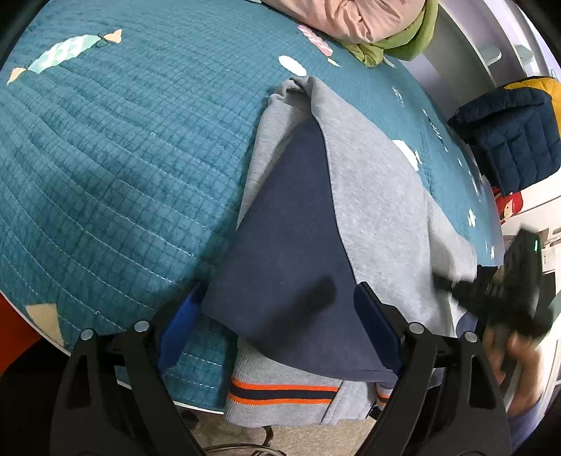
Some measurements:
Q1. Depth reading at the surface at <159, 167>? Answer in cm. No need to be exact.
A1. 11 centimetres

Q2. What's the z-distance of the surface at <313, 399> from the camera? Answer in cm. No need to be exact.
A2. 11 centimetres

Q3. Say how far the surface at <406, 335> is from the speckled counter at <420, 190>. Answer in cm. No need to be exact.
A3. no speckled counter in view

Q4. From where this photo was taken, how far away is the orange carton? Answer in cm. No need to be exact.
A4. not found

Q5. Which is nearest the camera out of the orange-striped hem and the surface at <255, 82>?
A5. the orange-striped hem

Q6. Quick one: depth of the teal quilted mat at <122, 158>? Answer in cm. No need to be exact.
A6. 10 centimetres

